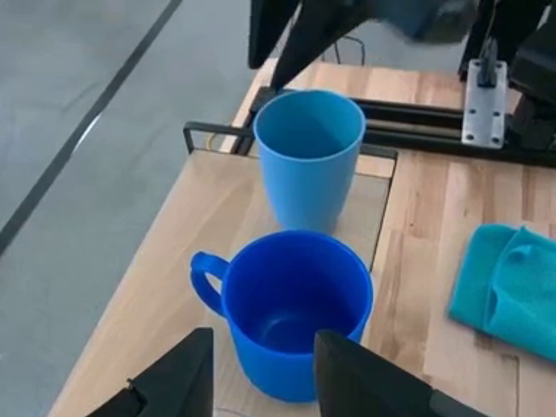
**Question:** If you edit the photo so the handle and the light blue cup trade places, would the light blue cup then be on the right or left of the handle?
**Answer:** left

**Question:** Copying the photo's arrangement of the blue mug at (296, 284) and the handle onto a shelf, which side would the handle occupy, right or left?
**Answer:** left

